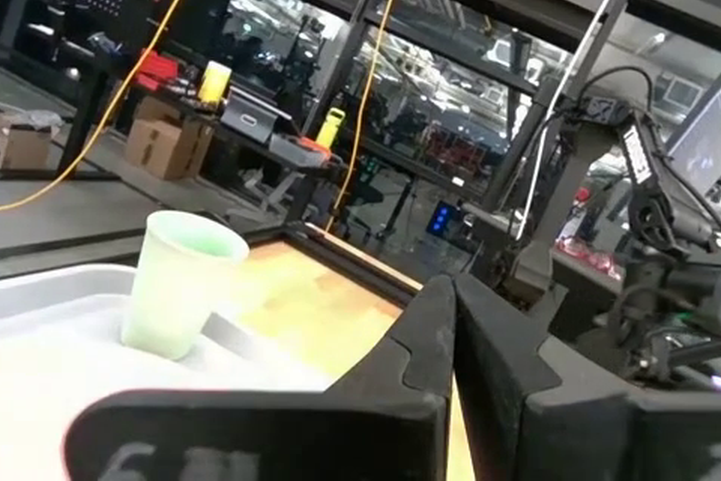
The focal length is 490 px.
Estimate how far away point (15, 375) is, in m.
0.321
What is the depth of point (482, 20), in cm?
321.7
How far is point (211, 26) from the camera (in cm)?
335.4
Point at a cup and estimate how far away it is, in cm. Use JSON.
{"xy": [159, 317], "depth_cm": 38.6}
